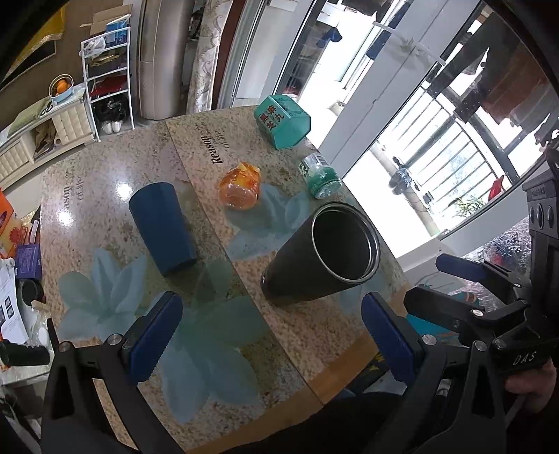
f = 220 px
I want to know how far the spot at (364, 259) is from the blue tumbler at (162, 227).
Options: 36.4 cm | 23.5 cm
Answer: 23.5 cm
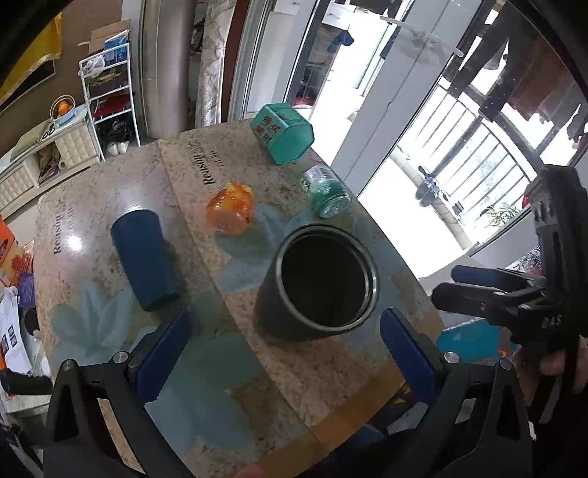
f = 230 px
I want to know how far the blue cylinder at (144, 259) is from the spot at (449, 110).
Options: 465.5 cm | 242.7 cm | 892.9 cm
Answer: 242.7 cm
